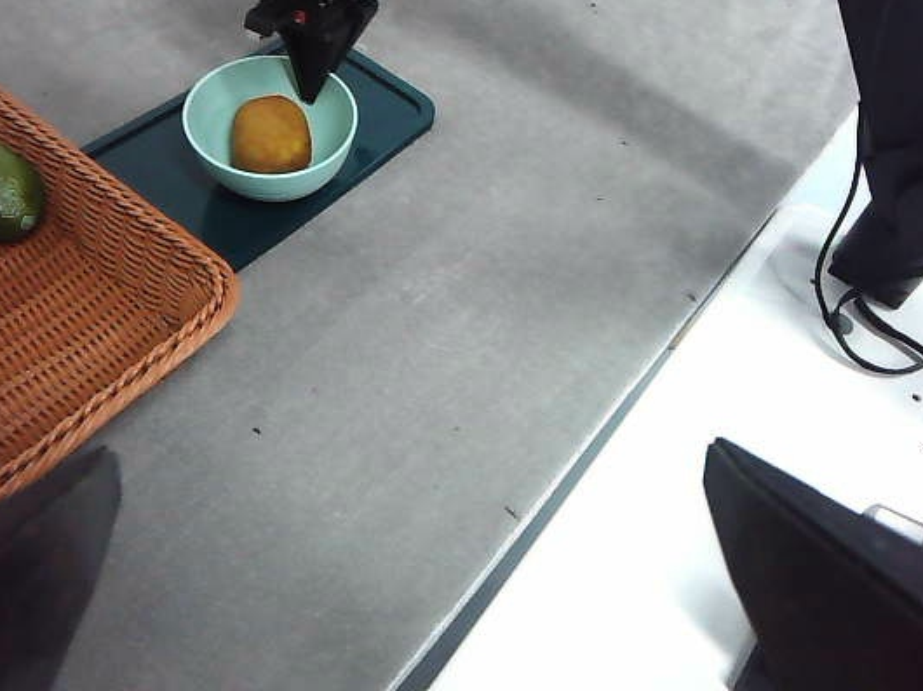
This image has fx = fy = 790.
1. If this photo were rotated a quarter turn clockwise, which part would the small oval orange-brown fruit at (272, 143) end up in, bottom or top?
top
2. If we cropped this photo down to only its left half, would the part of the bowl at (215, 100) still be in it?
yes
